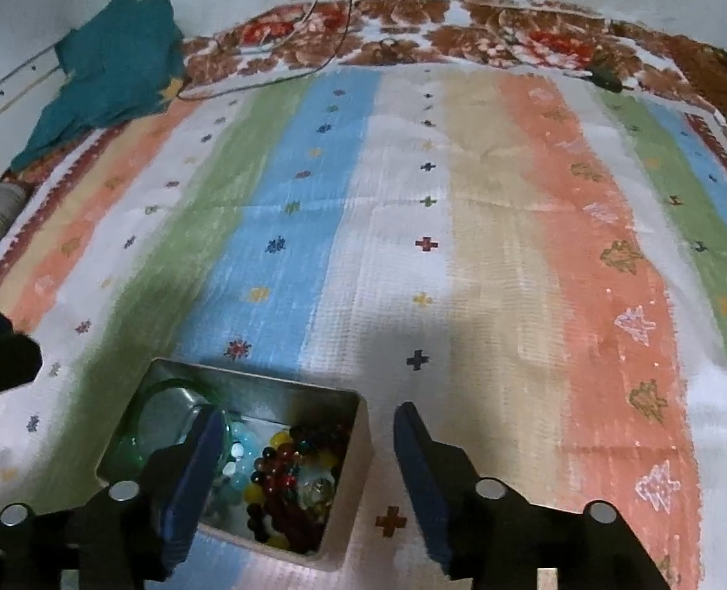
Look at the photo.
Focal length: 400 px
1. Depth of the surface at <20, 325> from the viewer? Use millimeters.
344 millimeters.
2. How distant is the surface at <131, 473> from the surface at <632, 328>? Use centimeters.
38.4 centimeters.
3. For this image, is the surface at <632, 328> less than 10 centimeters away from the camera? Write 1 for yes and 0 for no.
0
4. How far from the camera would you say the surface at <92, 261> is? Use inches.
15.6 inches.
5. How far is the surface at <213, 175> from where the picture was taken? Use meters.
0.477 meters.
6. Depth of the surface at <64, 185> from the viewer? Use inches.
22.2 inches.
